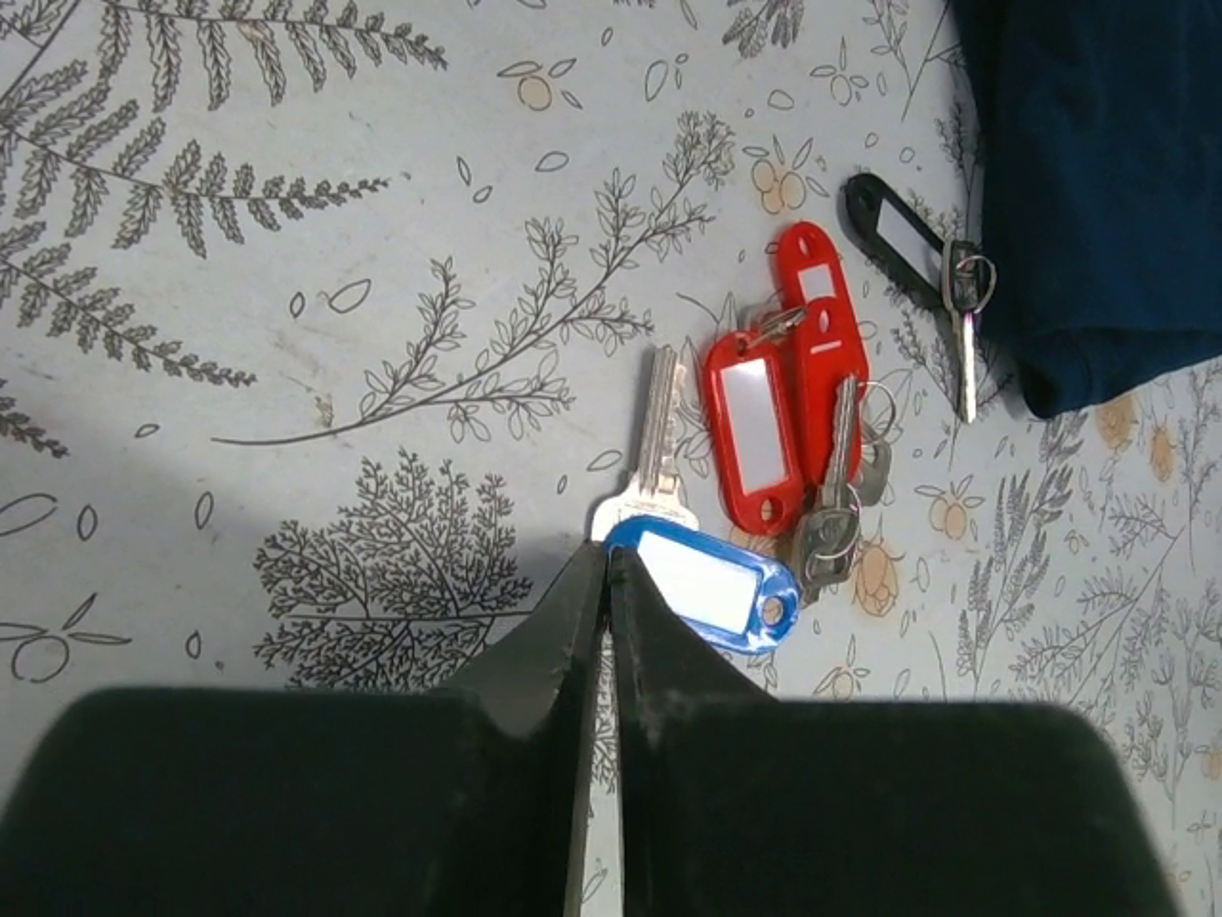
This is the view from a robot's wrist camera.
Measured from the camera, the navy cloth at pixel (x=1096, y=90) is 21.8 cm away.
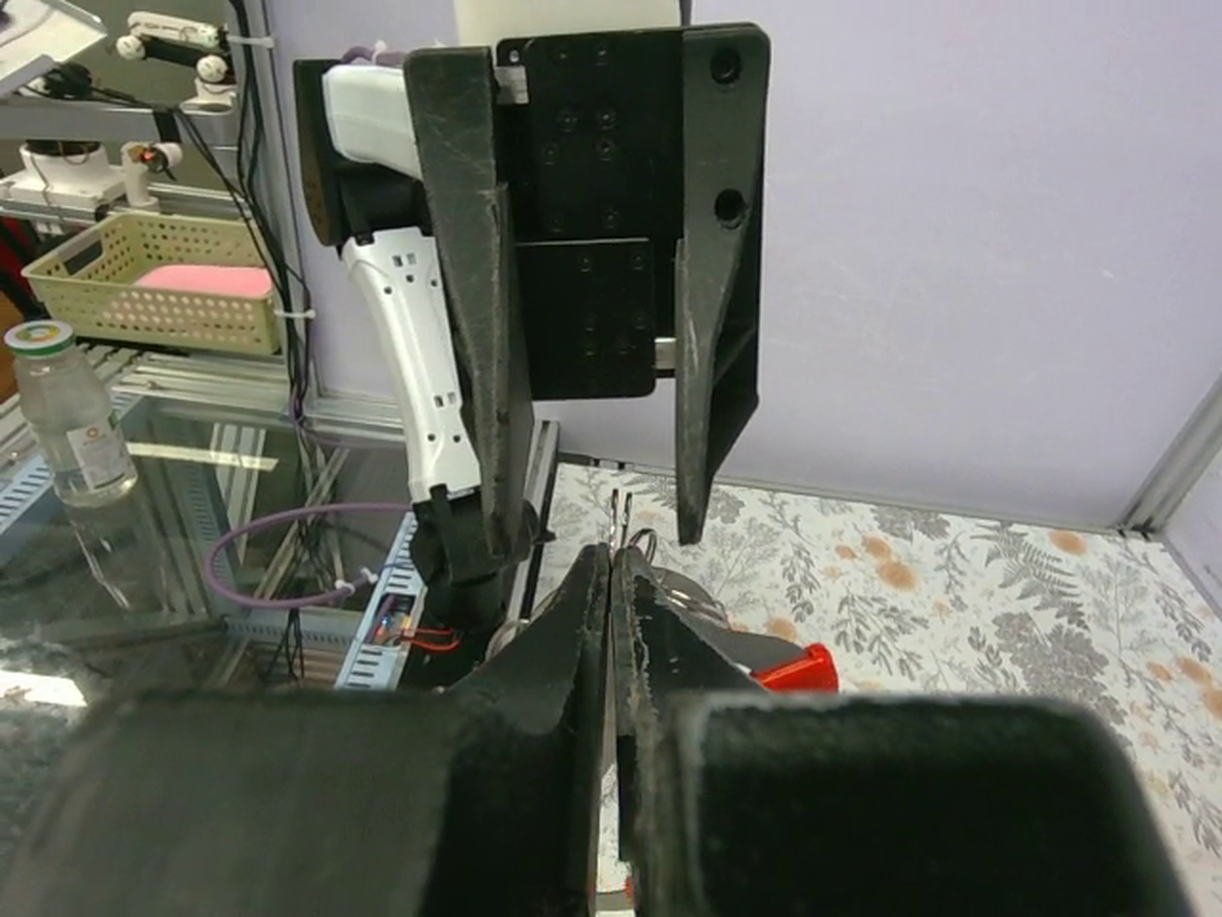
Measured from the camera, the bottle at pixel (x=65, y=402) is 62.5 cm away.
